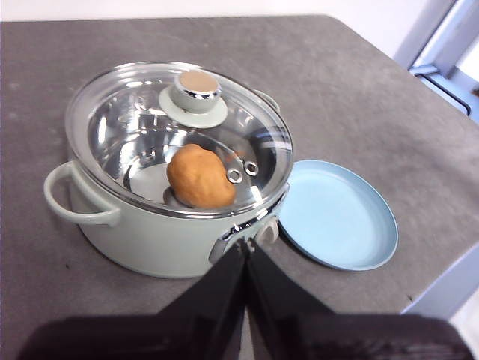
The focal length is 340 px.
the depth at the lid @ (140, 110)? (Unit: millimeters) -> ~430 millimeters
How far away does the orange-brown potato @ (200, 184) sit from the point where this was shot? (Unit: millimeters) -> ~380 millimeters
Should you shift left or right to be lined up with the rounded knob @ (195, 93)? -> left
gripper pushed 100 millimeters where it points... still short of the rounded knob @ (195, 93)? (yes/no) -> yes
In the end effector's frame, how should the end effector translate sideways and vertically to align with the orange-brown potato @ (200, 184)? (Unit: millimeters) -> 50 millimeters to the left, 65 millimeters down
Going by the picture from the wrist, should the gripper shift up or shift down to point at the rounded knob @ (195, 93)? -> up
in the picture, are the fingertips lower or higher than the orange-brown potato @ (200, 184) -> lower
